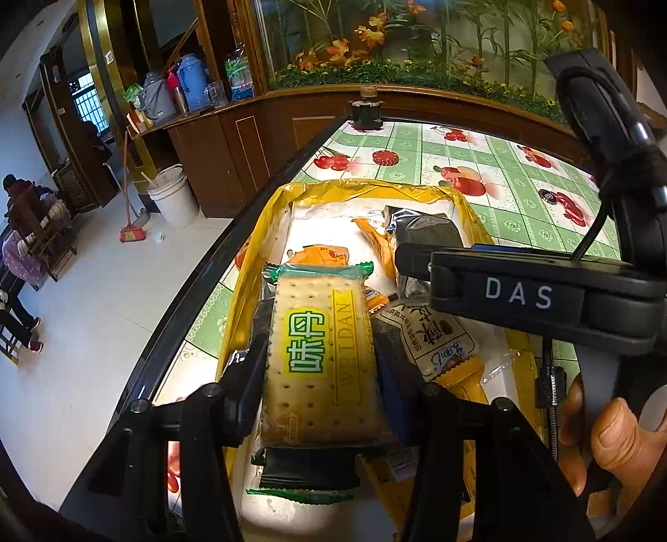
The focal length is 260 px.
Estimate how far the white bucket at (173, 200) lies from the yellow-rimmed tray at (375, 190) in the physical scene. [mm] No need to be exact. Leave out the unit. 1650
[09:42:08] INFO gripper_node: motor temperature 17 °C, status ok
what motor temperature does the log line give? the log gives a motor temperature of 17 °c.
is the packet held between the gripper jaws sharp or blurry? pretty sharp
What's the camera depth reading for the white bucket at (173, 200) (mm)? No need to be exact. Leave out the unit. 1462
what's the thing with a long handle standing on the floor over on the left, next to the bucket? a broom
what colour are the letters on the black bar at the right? white
